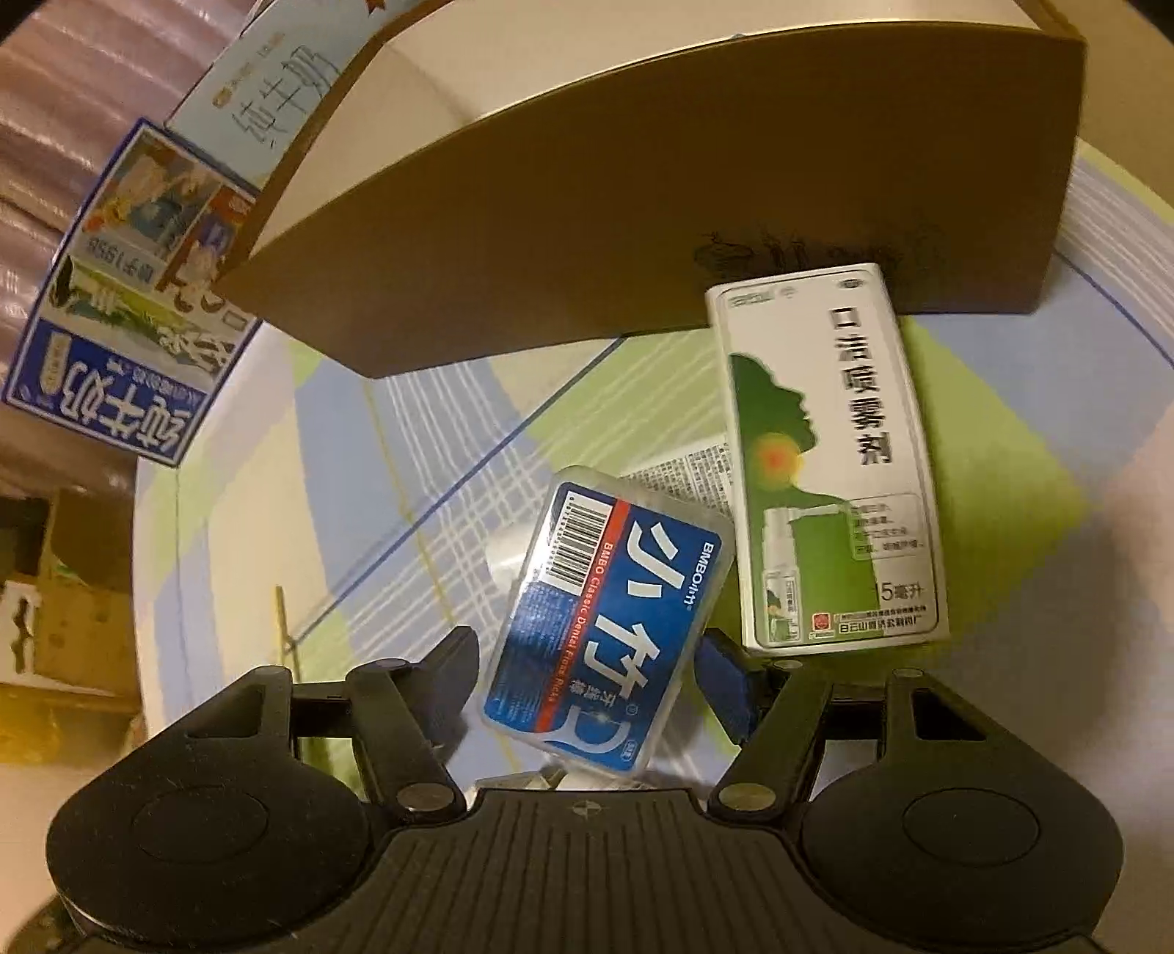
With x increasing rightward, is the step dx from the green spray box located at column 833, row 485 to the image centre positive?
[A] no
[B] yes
A
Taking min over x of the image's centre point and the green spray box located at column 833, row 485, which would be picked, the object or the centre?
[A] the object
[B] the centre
B
